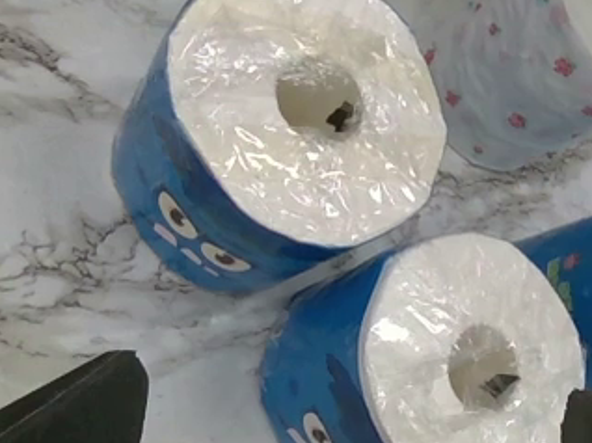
In this picture, how far from the camera is the spot at pixel (77, 196)? Report lengths in cm. Roughly is fine. Just the number.
33
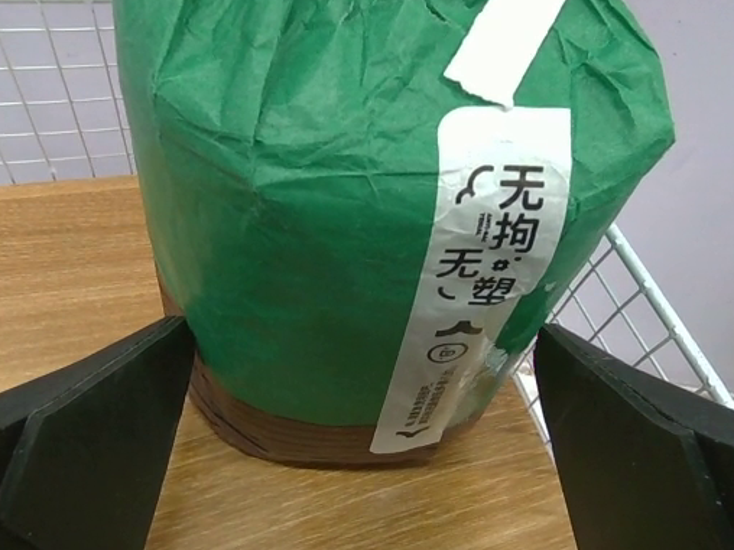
In this picture, how far from the camera is the spot at pixel (376, 510)? Report lengths in cm. Roughly is fine. Just the number.
16
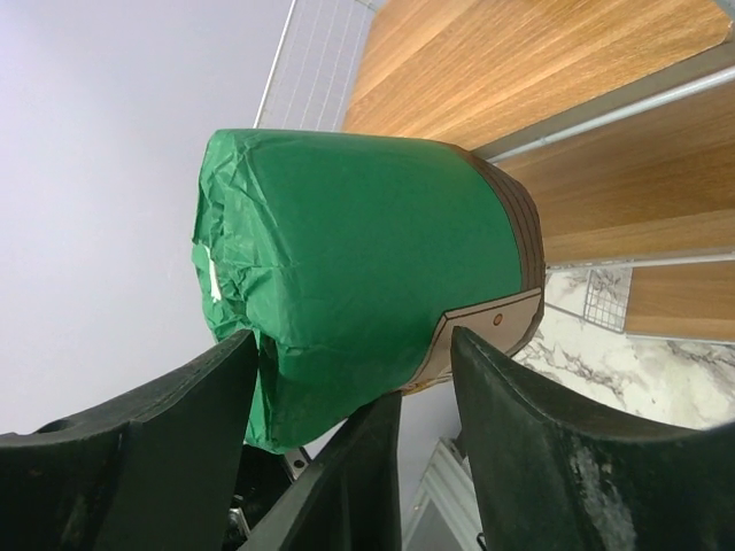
In this picture, how far from the camera is the spot at pixel (384, 327)? Report lengths in cm. Roughly is fine. Just the number.
13
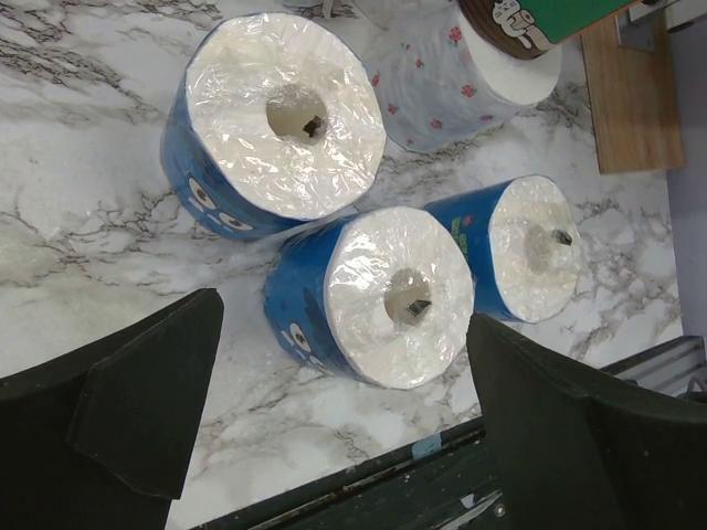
In this picture, how far from the camera is the spot at pixel (315, 494)? Report lengths in cm. Roughly is fine. Just the number.
33
